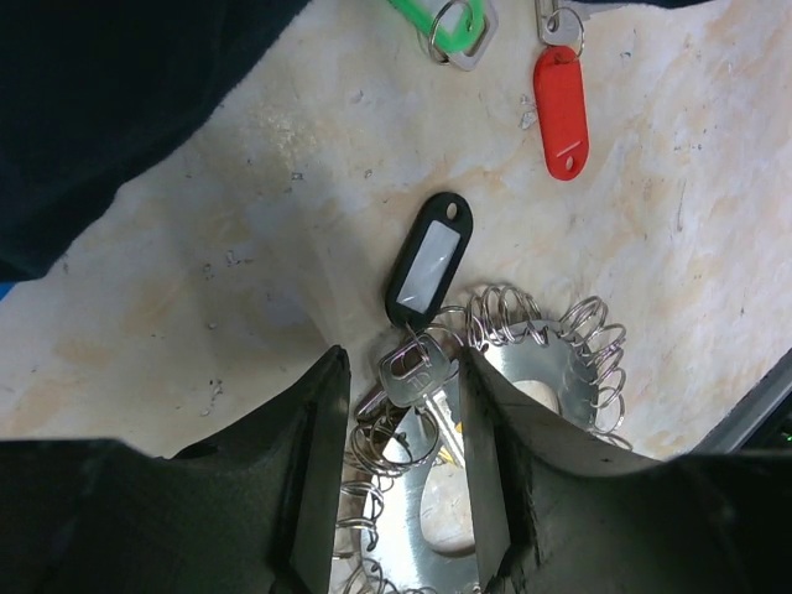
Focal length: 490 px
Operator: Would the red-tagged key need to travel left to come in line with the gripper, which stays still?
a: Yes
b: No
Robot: a
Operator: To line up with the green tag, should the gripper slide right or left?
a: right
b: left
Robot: a
